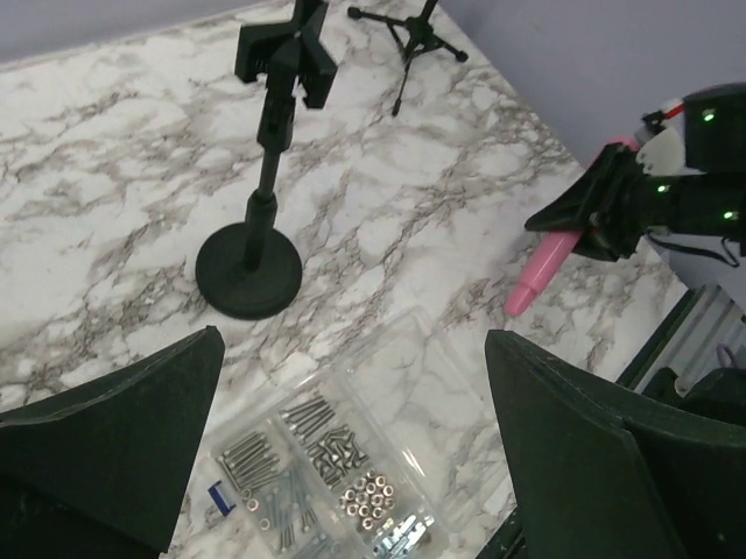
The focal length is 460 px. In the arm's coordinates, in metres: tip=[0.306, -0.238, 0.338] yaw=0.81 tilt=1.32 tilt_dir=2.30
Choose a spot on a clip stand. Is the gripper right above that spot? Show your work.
Clip stand: pixel (250, 267)
Where the gripper would land: (261, 442)
Error right in the image ≈ -0.031 m
Error up in the image ≈ 0.166 m
Image right, in the arm's axes = (cos(yaw), sin(yaw)) = (cos(0.81), sin(0.81)) = (0.689, 0.724)
Image up, in the arm's axes = (-sin(yaw), cos(yaw)) = (-0.724, 0.689)
Move = error right × image right + error up × image up = -0.031 × (0.689, 0.724) + 0.166 × (-0.724, 0.689) = (-0.142, 0.092) m
New position = tip + move = (0.306, -0.238) + (-0.142, 0.092) = (0.164, -0.146) m
Length of the move = √((-0.142)² + 0.092²) = 0.169 m
Lined up (within 0.02 m)? 0.169 ≥ 0.02, so no
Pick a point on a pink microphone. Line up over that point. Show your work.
Pink microphone: pixel (557, 245)
Where the gripper would land: (261, 442)
Error right in the image ≈ 0.287 m
Error up in the image ≈ 0.206 m
Image right, in the arm's axes = (cos(yaw), sin(yaw)) = (cos(0.81), sin(0.81)) = (0.689, 0.724)
Image up, in the arm's axes = (-sin(yaw), cos(yaw)) = (-0.724, 0.689)
Move = error right × image right + error up × image up = 0.287 × (0.689, 0.724) + 0.206 × (-0.724, 0.689) = (0.049, 0.350) m
New position = tip + move = (0.306, -0.238) + (0.049, 0.350) = (0.355, 0.112) m
Length of the move = √(0.049² + 0.350²) = 0.353 m
Already lined up (within 0.02 m)? 0.353 ≥ 0.02, so no
